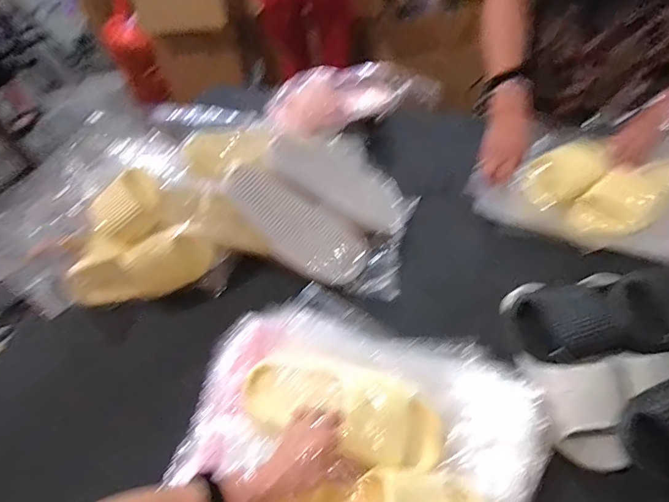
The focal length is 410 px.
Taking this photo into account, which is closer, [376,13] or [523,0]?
[523,0]

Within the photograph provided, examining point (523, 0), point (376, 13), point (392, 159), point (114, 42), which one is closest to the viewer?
point (523, 0)

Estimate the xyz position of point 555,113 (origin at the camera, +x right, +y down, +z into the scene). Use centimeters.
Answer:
(45.6, -28.5, 86.3)

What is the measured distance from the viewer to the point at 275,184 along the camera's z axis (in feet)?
2.366

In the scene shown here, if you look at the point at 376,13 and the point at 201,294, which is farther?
the point at 376,13

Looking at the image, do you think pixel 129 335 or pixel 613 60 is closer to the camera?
pixel 129 335

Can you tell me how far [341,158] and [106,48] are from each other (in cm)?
195.4

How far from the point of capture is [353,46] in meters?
1.819

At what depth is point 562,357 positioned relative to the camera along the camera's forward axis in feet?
1.891

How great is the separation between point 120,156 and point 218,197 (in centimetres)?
22.7

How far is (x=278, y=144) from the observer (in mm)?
746

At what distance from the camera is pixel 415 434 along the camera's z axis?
52.7cm

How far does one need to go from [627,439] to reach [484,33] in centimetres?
73.0

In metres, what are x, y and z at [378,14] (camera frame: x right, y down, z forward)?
(0.190, -1.033, 1.807)

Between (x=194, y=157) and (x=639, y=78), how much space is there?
869 millimetres

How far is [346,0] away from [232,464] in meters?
1.764

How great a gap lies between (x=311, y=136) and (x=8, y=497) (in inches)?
32.70

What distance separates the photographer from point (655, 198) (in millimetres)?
761

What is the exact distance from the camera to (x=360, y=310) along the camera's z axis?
639 millimetres

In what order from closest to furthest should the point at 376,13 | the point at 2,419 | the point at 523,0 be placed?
the point at 2,419, the point at 523,0, the point at 376,13

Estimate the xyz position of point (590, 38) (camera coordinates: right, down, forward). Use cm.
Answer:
(47.3, -39.3, 77.4)

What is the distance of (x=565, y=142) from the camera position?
2.735 ft

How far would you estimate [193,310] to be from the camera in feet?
2.398
